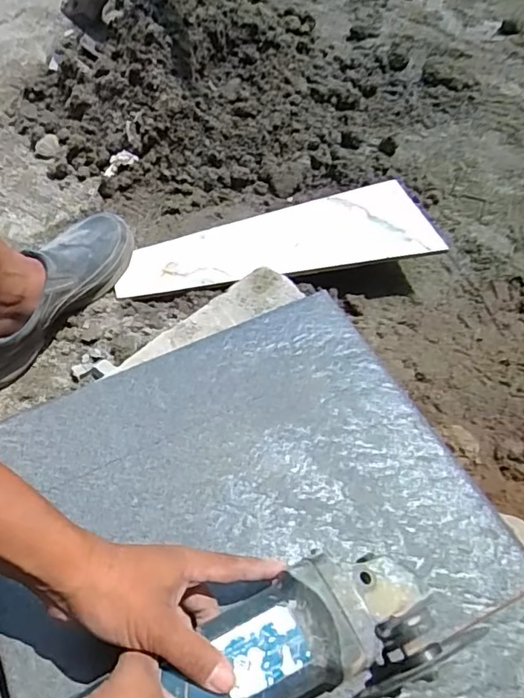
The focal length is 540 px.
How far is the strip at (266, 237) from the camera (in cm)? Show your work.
Endpoints: (117, 282), (438, 232)
True span ≈ 41.8 cm
Span in the image = √((438 - 117)² + (282 - 232)²) = 325 px
Distance from the camera = focal length · true span / span in the image = 540 · 41.8 / 325 = 69.5 cm
